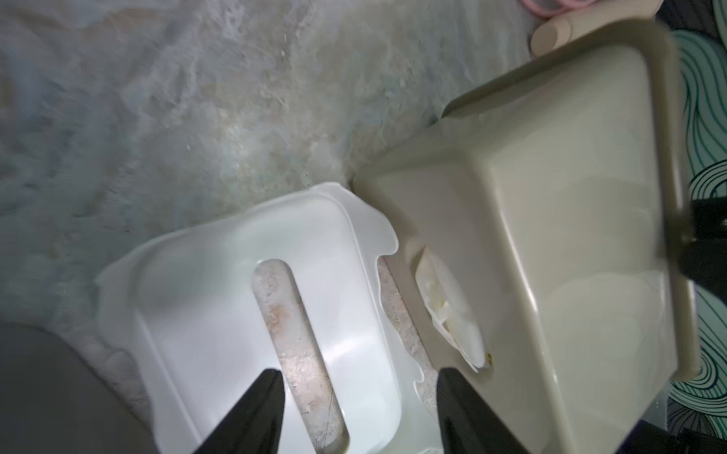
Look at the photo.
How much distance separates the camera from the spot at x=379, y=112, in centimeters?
approx. 18.5 cm
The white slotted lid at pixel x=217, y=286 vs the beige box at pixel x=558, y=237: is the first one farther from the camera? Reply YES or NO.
YES
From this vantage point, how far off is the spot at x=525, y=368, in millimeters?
approx. 119 mm
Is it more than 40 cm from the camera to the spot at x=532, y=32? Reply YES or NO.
NO
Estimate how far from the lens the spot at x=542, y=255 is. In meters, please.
approx. 0.098 m
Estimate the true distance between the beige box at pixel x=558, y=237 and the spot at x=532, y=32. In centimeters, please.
approx. 27.2 cm
